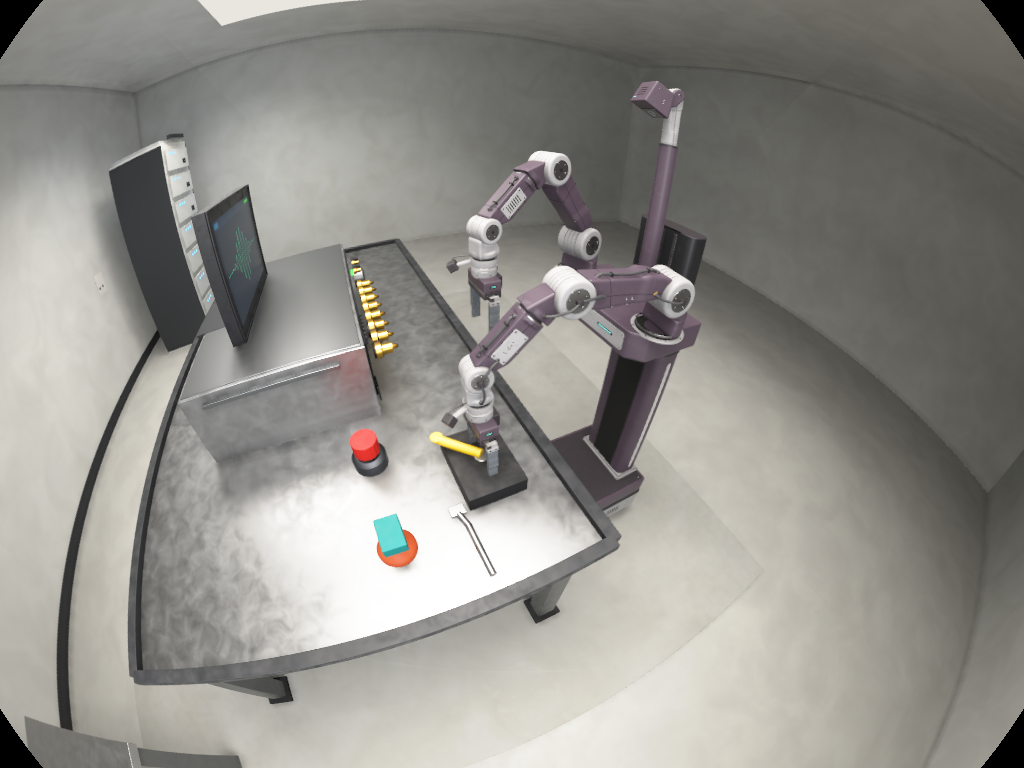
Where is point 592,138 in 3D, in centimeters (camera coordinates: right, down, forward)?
(126.5, -385.6, 475.3)

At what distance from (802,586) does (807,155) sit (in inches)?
174.59

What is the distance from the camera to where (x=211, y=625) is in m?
0.520

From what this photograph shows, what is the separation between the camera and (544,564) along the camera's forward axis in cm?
76.1

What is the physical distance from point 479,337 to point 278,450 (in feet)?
6.399

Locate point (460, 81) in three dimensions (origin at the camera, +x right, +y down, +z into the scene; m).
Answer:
(-0.653, -3.838, 3.494)

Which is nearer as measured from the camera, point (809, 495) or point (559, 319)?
point (809, 495)

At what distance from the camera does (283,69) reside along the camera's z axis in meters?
2.448

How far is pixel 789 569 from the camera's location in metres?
1.321

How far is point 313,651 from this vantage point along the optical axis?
1.736ft

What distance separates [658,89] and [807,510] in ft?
7.332

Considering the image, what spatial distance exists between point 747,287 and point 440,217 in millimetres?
4312

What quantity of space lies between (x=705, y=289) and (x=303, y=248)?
5.042 m

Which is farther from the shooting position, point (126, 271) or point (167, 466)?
point (126, 271)

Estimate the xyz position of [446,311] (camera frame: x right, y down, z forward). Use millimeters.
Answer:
(-288, -319, 1569)

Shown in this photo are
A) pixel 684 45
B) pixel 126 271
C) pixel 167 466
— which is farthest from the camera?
pixel 684 45

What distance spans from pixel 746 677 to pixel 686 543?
73.6 centimetres

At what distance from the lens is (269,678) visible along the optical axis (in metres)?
0.820

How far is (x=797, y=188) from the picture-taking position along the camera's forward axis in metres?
2.987

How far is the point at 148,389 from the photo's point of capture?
2113 millimetres

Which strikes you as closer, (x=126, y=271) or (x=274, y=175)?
(x=126, y=271)

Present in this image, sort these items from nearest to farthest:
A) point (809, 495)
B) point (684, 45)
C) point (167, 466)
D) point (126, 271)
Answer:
point (167, 466)
point (809, 495)
point (126, 271)
point (684, 45)

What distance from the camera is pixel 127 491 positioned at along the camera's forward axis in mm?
1368
